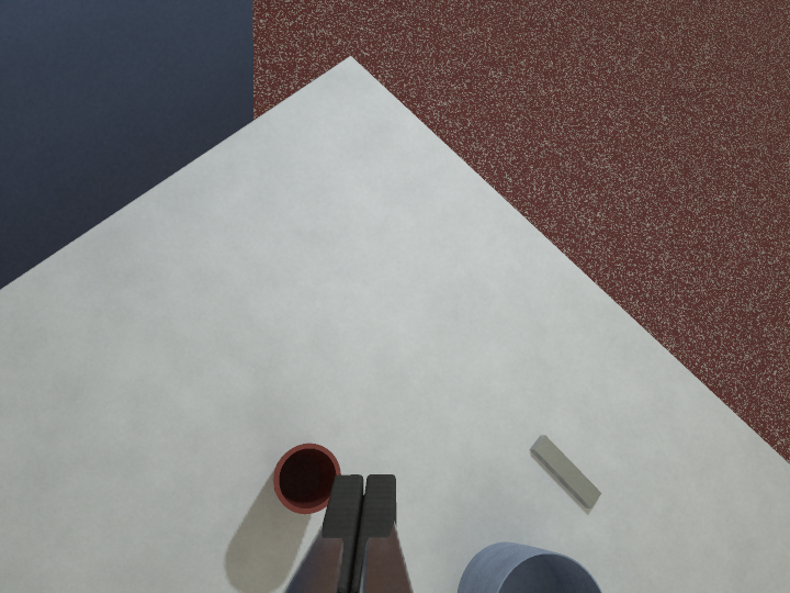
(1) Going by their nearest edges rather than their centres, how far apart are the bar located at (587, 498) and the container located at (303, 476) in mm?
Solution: 223
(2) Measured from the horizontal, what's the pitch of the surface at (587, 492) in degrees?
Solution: 1
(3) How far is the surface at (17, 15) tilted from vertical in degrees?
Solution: 0
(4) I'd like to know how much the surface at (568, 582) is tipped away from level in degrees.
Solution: 89
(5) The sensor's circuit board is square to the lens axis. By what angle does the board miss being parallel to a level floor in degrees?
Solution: 24
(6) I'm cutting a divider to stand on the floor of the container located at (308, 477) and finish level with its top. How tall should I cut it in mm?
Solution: 87
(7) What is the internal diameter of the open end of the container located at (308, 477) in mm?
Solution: 44
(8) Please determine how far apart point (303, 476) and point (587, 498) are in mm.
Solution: 300
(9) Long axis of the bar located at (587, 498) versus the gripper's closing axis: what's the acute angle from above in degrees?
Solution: 45
